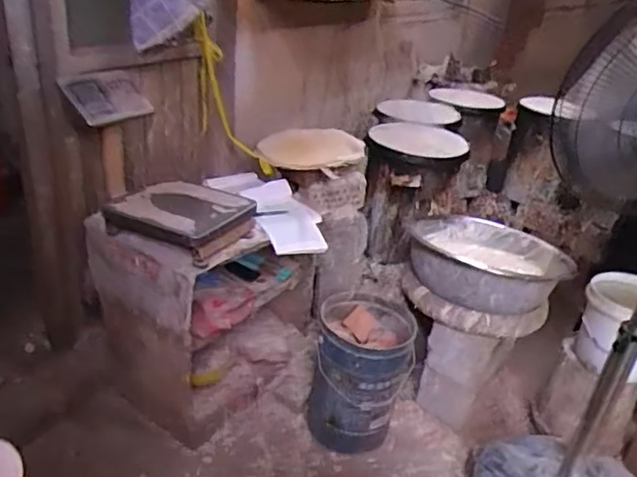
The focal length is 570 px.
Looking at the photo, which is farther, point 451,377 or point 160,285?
point 451,377

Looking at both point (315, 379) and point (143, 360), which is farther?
point (315, 379)

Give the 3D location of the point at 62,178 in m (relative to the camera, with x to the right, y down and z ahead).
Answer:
(-0.758, -0.179, 1.672)

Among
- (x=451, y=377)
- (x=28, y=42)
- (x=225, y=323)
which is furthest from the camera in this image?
(x=451, y=377)

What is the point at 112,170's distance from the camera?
163.6cm

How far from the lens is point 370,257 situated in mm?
2336

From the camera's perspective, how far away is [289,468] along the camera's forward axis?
1.760m

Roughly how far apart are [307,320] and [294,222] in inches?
23.10

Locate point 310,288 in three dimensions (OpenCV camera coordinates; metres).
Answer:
(-0.028, 0.183, 2.065)

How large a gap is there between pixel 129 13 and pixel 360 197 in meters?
0.998

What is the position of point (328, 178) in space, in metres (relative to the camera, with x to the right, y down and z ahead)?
(0.034, -0.206, 1.928)

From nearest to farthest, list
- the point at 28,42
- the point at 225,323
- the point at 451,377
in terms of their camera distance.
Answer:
the point at 28,42
the point at 225,323
the point at 451,377

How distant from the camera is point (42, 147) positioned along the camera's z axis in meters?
1.633

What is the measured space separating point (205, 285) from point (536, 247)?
3.834 feet

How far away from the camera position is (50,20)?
148.0cm

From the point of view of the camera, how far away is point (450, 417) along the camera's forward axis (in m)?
1.937

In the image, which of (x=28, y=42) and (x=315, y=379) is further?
(x=315, y=379)

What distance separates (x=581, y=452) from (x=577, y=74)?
1.062 metres

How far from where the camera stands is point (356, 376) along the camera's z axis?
167.1 cm

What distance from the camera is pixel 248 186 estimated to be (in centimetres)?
187.4

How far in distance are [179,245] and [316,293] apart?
0.814m

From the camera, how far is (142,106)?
1615 mm

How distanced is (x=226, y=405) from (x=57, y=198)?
832 millimetres
